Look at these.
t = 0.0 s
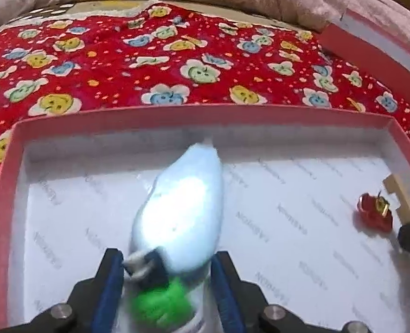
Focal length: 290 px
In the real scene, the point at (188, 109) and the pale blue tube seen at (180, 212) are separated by 2.3 in, point to point.
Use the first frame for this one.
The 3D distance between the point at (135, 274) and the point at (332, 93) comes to 11.1 in.
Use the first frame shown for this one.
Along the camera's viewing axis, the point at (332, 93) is 11.4 in out.
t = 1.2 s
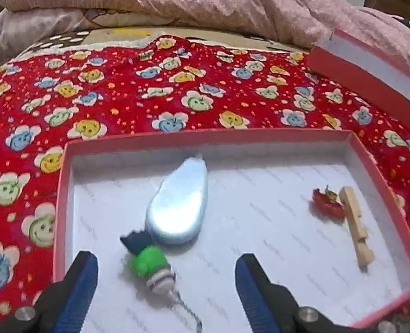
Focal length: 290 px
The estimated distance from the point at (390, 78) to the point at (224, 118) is 18.1 in.
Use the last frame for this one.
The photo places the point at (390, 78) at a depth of 20.0 in.
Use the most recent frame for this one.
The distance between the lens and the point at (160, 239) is 7.4 in.
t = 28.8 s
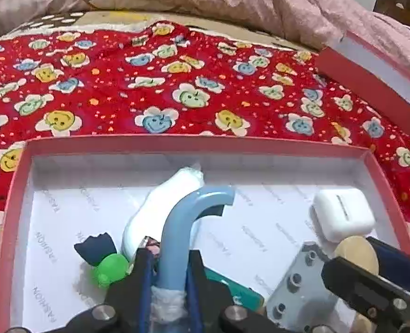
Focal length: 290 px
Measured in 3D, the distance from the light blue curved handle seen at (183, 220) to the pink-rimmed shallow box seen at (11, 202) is 3.8 in.
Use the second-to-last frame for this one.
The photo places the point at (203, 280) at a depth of 7.1 in.
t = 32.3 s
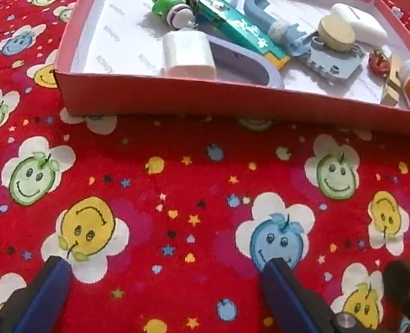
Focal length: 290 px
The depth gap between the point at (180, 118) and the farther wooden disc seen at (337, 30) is 1.4 in.
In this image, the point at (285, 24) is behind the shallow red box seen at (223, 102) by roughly 1.2 in.
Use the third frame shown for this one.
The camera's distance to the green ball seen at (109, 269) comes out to 5.0 in.
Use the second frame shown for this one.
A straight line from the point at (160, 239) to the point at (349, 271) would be 6.2 in long.
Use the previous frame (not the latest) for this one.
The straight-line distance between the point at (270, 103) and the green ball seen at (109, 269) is 10.2 in.
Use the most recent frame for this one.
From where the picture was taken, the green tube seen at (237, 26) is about 6.4 in away.
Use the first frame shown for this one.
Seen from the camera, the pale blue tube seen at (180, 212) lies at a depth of 5.1 in.
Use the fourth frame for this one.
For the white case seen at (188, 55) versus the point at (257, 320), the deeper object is the white case seen at (188, 55).
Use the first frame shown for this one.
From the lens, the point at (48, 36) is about 12.2 in away.
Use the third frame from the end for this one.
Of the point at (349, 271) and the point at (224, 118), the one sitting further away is the point at (224, 118).
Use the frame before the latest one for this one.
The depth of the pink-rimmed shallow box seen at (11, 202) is 5.0 in.
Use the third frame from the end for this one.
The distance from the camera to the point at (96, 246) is 7.2 in.
